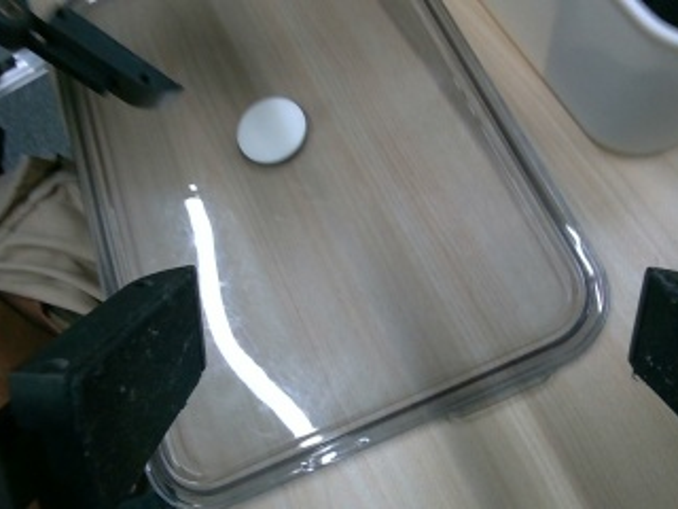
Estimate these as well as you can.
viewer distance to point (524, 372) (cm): 17.5
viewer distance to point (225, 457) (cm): 19.7
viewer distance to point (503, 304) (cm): 18.4
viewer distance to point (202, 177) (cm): 23.9
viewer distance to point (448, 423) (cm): 17.8
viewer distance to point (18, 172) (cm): 29.3
